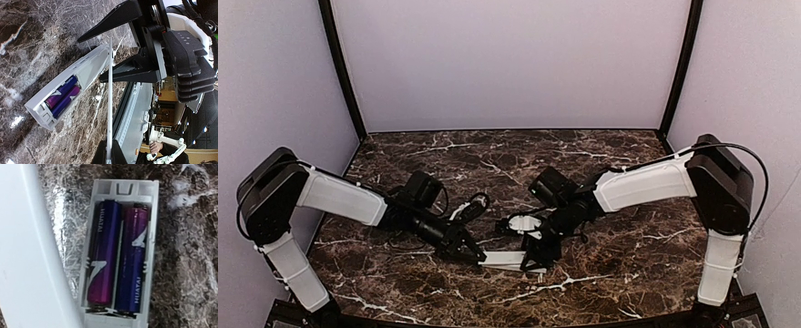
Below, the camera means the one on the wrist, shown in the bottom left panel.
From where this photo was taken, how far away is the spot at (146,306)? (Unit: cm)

9.0 cm

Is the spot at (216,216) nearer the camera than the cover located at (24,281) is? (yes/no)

no

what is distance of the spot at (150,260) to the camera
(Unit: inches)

3.7 in

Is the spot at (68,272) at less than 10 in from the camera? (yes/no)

yes

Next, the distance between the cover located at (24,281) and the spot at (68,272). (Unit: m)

0.064 m

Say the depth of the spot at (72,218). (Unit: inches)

5.1 in

